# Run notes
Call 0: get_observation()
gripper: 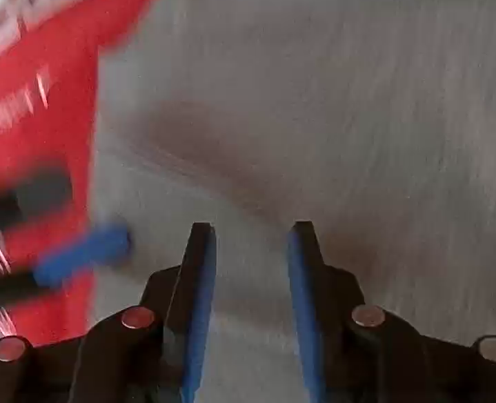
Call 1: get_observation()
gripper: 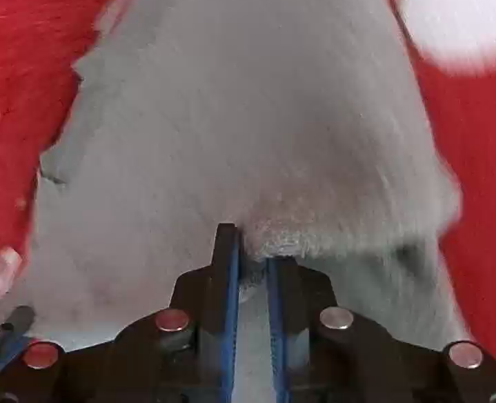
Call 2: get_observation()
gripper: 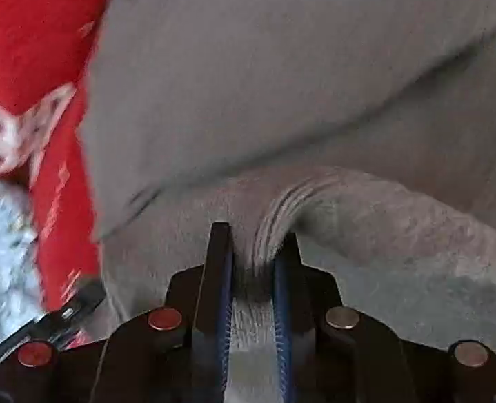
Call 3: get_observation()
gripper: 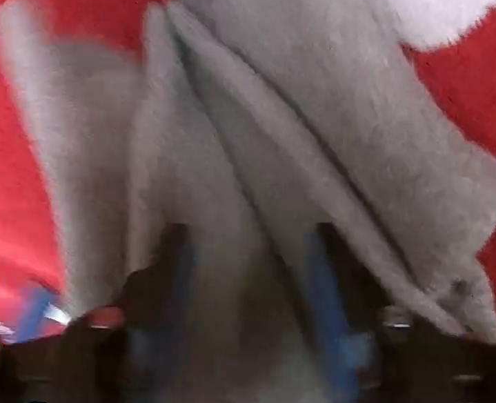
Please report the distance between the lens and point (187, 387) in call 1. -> 2.9 inches
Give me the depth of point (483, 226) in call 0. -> 5.2 inches
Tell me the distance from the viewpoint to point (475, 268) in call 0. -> 5.2 inches
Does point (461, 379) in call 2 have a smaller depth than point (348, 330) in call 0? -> Yes
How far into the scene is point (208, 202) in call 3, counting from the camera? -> 5.4 inches
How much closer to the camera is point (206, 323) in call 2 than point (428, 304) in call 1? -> 1.3 inches
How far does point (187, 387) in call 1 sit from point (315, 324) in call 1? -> 1.1 inches
